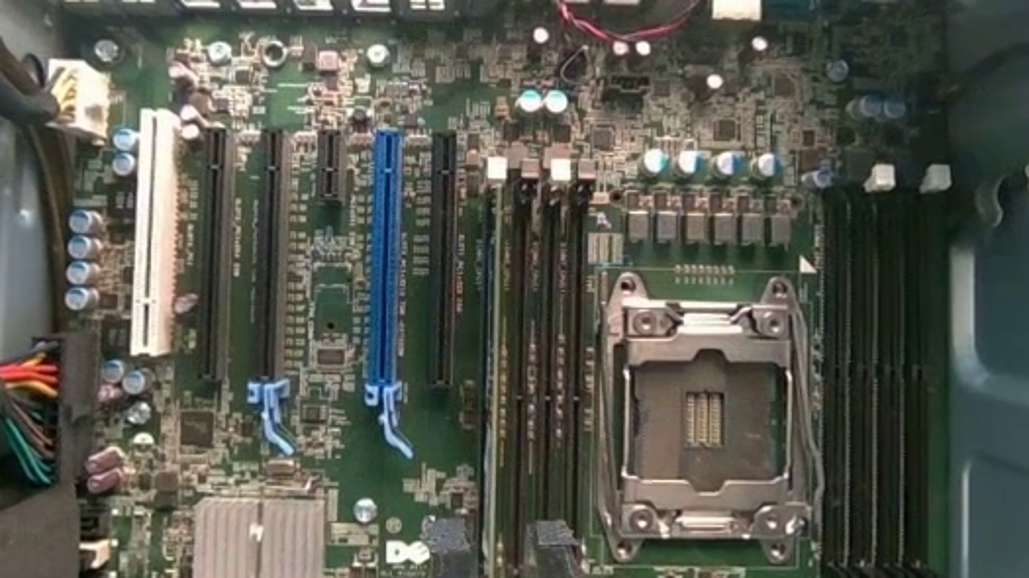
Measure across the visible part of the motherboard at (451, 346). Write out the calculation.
Real size: about 30.9 cm
Endpoints: (105, 361), (943, 326)
Size in pixels = sqrt((943 - 105)^2 + (361 - 326)^2) = 839 px
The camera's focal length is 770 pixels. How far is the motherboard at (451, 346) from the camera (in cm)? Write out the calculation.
Depth = focal length * real size / size in pixels = 770 * 30.9 / 839 = 28.4 cm
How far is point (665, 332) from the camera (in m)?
0.281
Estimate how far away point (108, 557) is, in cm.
27.8
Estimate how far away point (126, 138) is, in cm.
27.7
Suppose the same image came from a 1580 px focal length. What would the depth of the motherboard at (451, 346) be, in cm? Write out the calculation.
Depth = focal length * real size / size in pixels = 1580 * 30.9 / 839 = 58.2 cm
